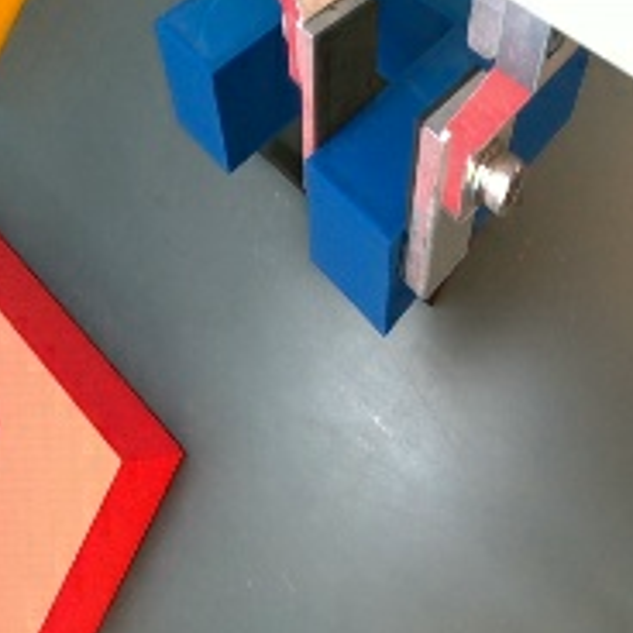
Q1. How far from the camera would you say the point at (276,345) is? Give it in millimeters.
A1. Estimated at 276 millimeters.

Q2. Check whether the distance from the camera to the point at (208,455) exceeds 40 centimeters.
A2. No

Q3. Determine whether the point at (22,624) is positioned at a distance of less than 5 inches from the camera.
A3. No

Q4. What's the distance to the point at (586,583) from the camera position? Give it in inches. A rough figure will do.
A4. Around 9 inches.

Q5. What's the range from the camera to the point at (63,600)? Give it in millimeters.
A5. Roughly 249 millimeters from the viewpoint.

